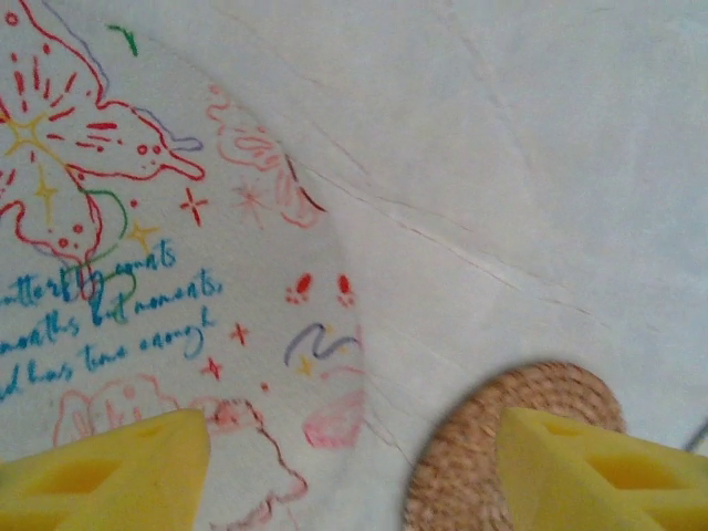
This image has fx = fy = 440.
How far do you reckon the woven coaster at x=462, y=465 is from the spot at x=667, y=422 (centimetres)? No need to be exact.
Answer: It comes to 12 centimetres.
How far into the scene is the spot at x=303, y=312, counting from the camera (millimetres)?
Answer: The camera is 129 millimetres from the spot at x=303, y=312.
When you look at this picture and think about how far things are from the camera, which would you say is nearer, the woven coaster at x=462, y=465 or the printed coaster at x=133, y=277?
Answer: the printed coaster
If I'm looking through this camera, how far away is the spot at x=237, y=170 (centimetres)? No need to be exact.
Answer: 12 centimetres, roughly.
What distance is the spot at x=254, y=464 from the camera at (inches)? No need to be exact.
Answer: Estimated at 5 inches.
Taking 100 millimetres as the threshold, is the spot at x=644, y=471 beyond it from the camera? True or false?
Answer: False
